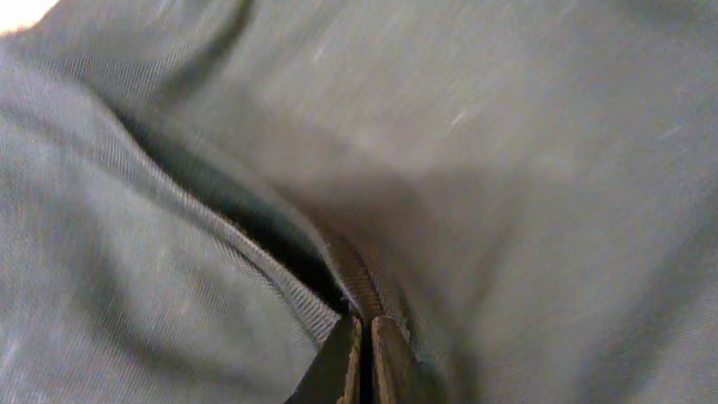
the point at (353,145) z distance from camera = 15 centimetres
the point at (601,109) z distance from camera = 14 centimetres
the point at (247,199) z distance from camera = 14 centimetres
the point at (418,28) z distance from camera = 15 centimetres
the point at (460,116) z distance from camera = 15 centimetres
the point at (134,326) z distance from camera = 13 centimetres
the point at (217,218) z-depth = 14 centimetres
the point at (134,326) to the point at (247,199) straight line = 6 centimetres
